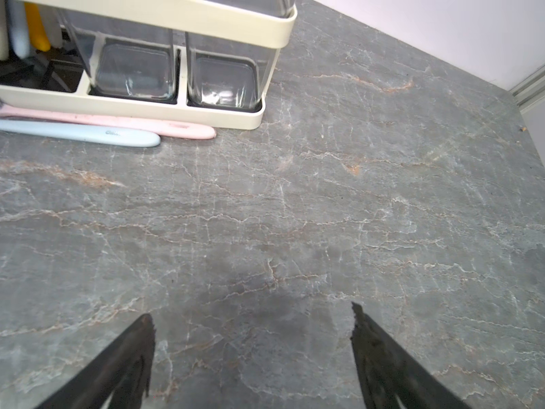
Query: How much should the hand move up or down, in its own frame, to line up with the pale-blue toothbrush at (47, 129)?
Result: 0.054 meters up
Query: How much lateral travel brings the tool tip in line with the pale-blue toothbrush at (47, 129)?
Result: 0.161 meters left
